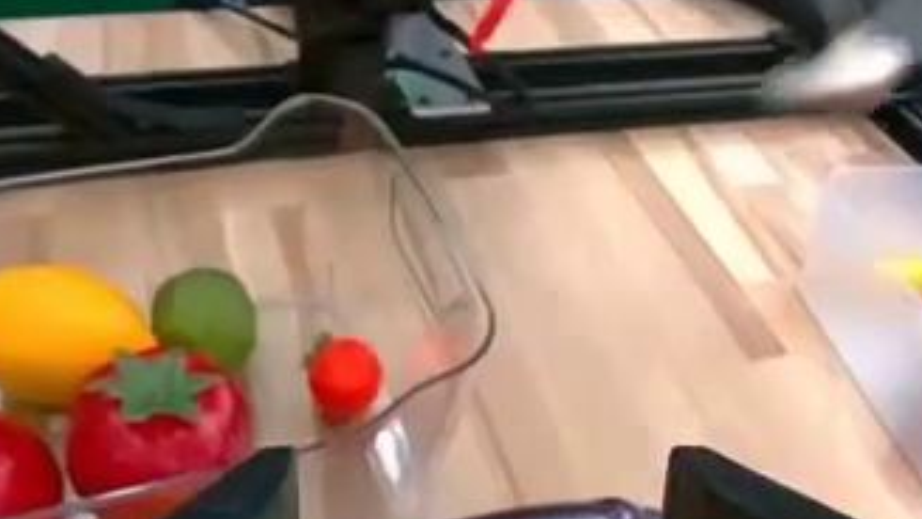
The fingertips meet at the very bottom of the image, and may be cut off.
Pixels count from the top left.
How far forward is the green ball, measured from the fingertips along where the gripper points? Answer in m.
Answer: 0.266
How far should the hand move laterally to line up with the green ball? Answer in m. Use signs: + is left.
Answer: 0.101
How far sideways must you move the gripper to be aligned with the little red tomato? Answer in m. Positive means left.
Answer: 0.042
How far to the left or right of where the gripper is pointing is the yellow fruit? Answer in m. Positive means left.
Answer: 0.154
